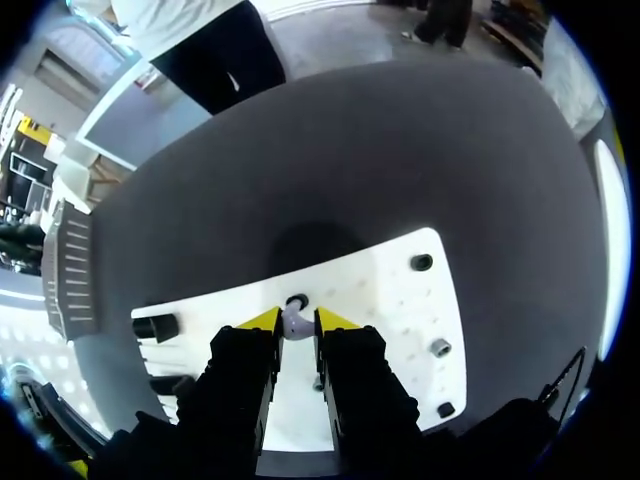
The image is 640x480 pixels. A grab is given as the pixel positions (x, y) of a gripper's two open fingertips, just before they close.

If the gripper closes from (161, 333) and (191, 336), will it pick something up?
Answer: Yes

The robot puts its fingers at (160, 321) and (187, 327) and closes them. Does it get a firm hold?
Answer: Yes

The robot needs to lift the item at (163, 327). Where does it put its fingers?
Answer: [[164, 306], [184, 344]]

